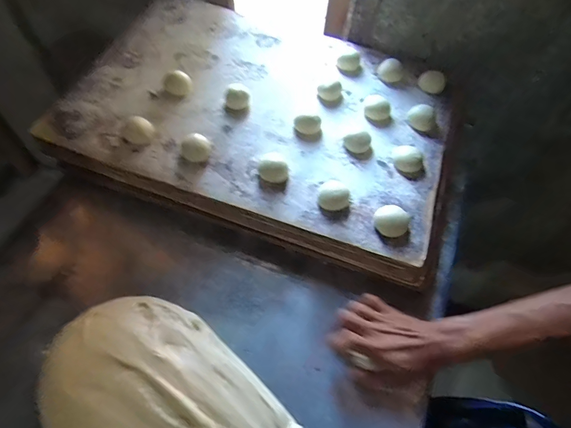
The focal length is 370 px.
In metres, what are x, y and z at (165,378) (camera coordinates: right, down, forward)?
(-0.138, 0.188, 0.422)

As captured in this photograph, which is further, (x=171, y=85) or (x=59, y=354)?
(x=171, y=85)

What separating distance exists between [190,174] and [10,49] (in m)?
1.32

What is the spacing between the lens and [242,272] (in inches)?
21.14

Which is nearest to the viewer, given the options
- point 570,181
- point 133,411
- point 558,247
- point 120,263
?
point 133,411

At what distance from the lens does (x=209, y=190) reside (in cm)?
54.3

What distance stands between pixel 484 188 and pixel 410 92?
1.428ft

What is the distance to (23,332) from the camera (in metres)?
0.48

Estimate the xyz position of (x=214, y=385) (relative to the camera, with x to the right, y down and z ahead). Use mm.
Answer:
(-84, 201, 433)

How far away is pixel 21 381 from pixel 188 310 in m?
0.21

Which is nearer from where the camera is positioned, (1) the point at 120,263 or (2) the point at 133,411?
(2) the point at 133,411

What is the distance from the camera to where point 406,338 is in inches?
18.19

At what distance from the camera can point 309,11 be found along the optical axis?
851mm

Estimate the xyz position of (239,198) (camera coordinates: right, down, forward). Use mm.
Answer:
(-67, -23, 541)

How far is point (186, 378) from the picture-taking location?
1.401 feet

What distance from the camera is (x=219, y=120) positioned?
0.61 m

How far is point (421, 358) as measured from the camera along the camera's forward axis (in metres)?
0.44

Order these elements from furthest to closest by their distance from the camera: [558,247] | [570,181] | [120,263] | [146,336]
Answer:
1. [558,247]
2. [570,181]
3. [120,263]
4. [146,336]

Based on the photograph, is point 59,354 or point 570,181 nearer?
point 59,354

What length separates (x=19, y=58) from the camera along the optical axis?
141.0 centimetres

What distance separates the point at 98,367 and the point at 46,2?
1031 mm

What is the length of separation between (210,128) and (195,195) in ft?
0.41

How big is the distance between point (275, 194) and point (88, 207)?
331 millimetres
